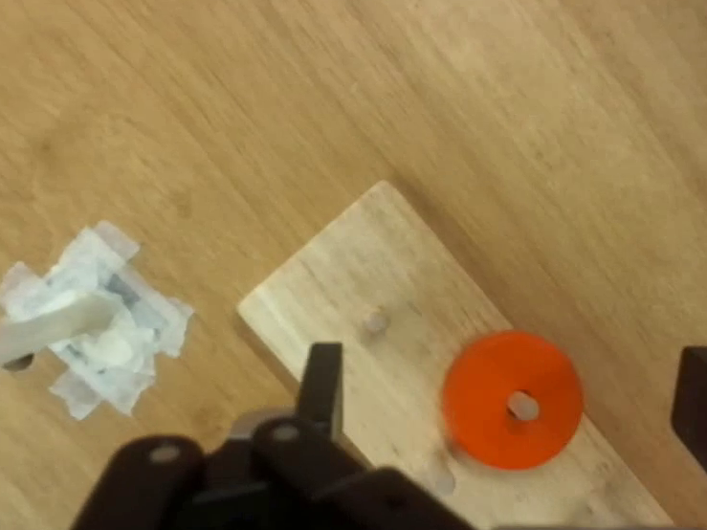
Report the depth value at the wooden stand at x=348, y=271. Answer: About 188 mm.
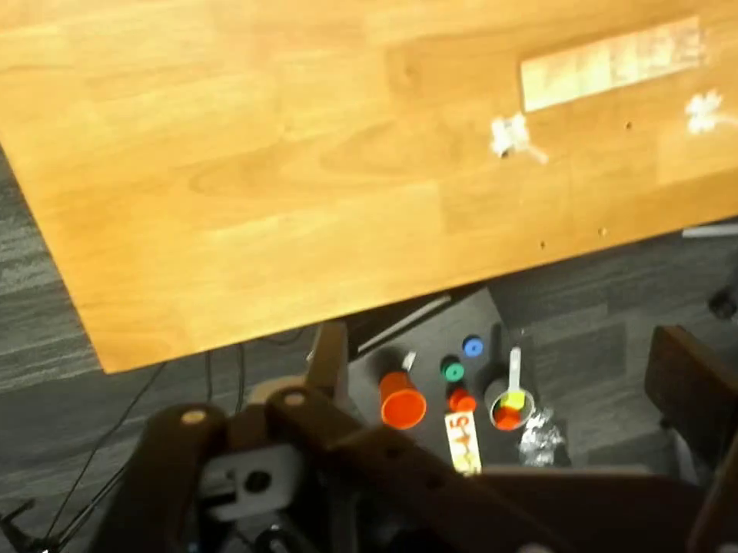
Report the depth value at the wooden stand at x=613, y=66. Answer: About 636 mm.
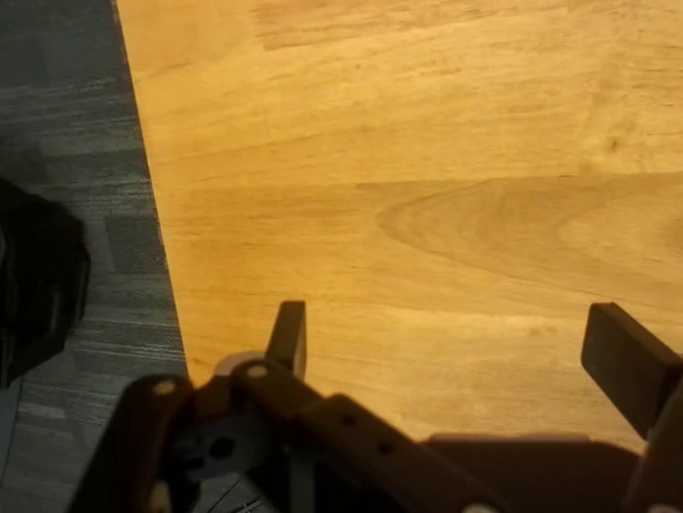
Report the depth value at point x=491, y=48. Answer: About 252 mm.
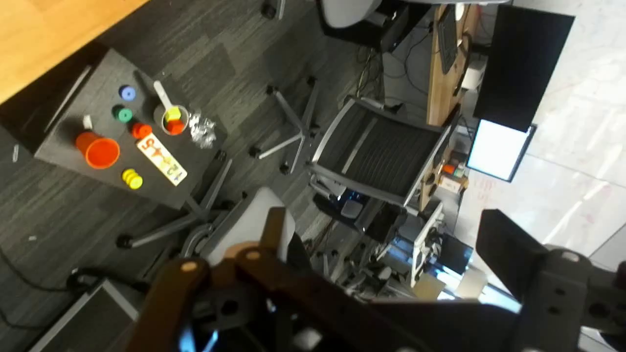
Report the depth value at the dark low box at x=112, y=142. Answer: About 885 mm.
